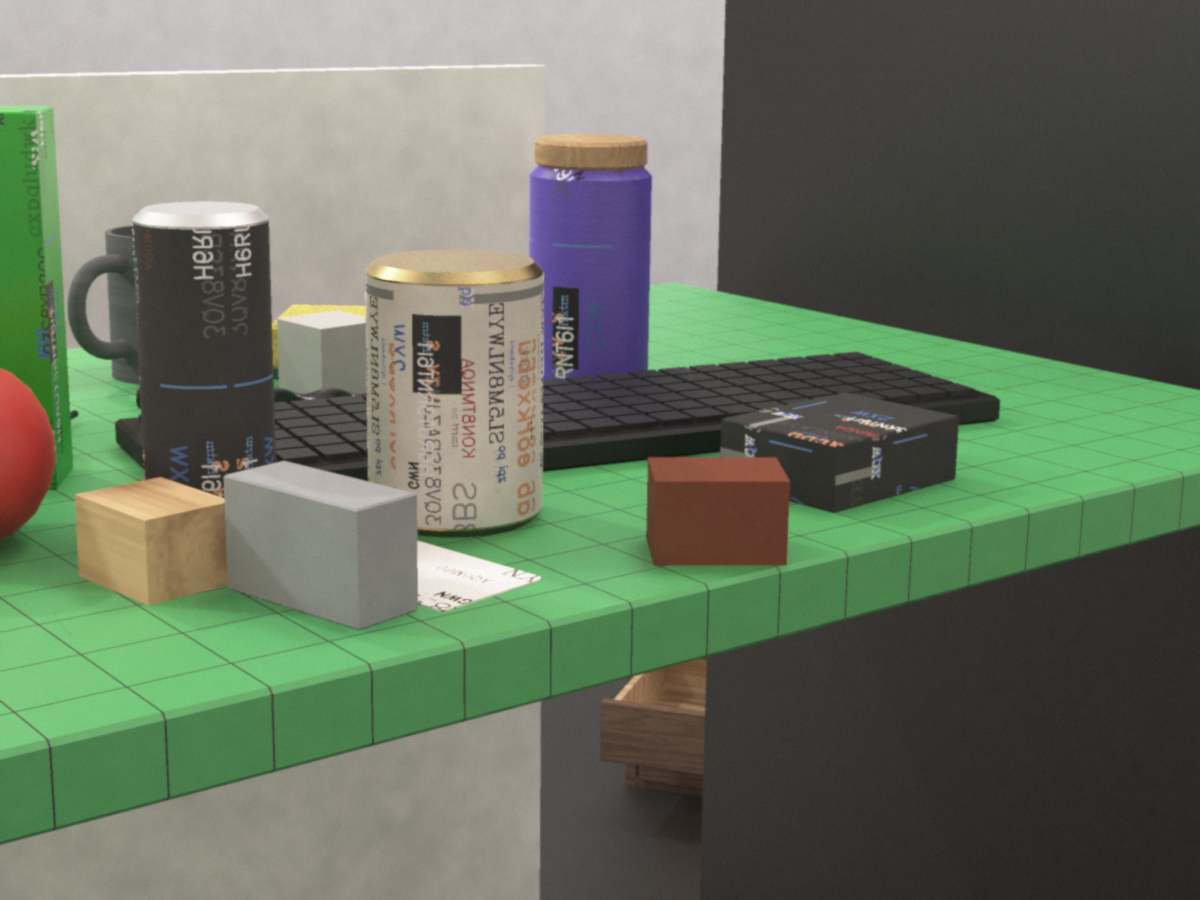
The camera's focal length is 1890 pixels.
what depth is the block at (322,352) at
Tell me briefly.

1.015 m from the camera.

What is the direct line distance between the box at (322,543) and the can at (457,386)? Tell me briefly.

Estimated: 0.115 m.

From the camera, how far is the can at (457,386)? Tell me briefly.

Around 0.761 m.

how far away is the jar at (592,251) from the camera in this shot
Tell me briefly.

Somewhere near 1.029 m.

